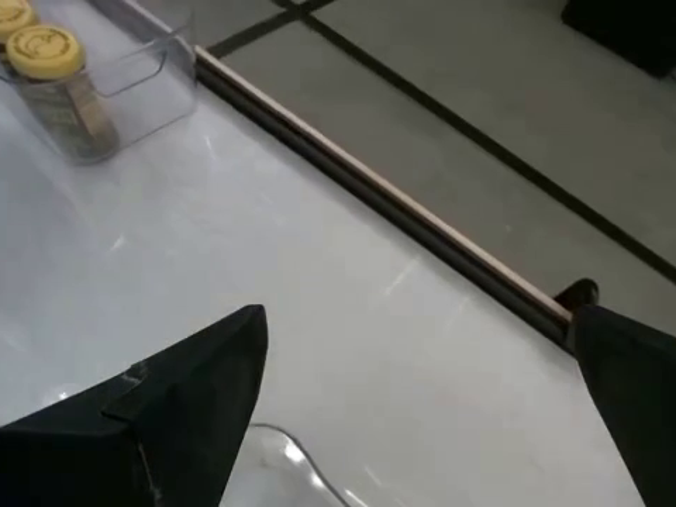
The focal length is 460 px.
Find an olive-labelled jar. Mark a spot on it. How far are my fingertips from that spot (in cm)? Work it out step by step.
Where the fingertips would meet: at (432, 330), depth ≈ 10.9 cm
Olive-labelled jar: at (47, 58), depth ≈ 34.6 cm
Ahead = object depth − fingertip depth = 34.6 − 10.9 = 23.7 cm
Right of the fingertips ≈ -27.2 cm
Down from the fingertips ≈ -16.8 cm
Total distance = √(ahead² + right² + down²) = √(23.7² + (-27.2)² + (-16.8)²) = 39.8 cm
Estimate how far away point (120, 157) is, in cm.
44.8
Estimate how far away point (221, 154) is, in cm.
47.4
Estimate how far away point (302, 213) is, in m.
0.458
